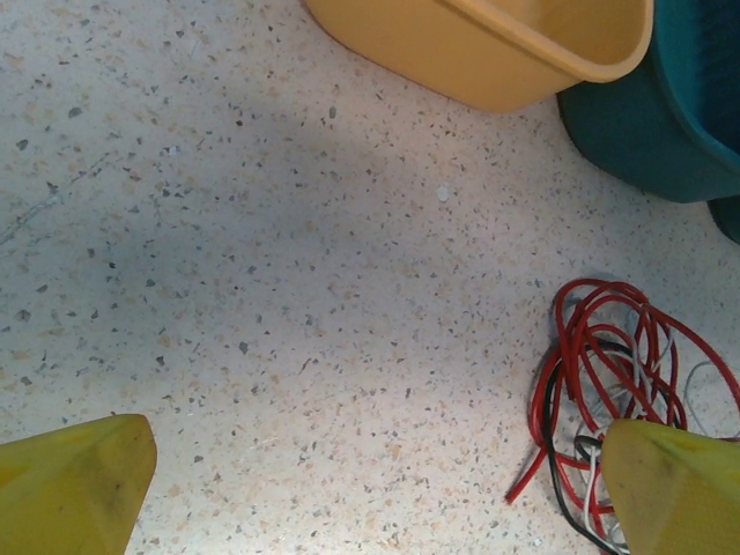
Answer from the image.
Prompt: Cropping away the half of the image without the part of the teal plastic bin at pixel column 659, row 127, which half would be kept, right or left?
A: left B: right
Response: B: right

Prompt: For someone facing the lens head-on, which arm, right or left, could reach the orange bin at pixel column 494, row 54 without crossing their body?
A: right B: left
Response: B: left

